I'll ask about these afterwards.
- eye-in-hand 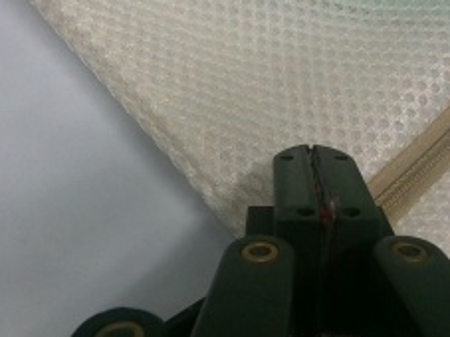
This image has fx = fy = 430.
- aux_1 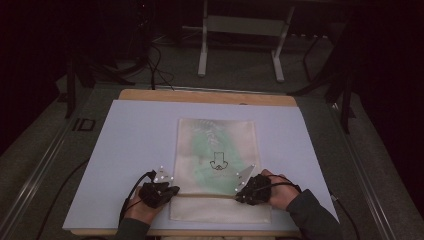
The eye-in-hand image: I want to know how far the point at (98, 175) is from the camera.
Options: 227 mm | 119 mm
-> 119 mm
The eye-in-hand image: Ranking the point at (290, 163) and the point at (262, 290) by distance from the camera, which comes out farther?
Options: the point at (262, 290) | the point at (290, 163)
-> the point at (290, 163)
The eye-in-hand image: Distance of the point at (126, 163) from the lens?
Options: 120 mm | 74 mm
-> 120 mm
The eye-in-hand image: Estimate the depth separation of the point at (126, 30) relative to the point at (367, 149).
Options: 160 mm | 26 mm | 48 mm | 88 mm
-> 26 mm
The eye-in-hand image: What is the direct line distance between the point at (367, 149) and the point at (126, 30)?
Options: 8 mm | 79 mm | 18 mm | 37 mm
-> 79 mm
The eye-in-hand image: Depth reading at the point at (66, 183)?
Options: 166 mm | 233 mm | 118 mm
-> 118 mm
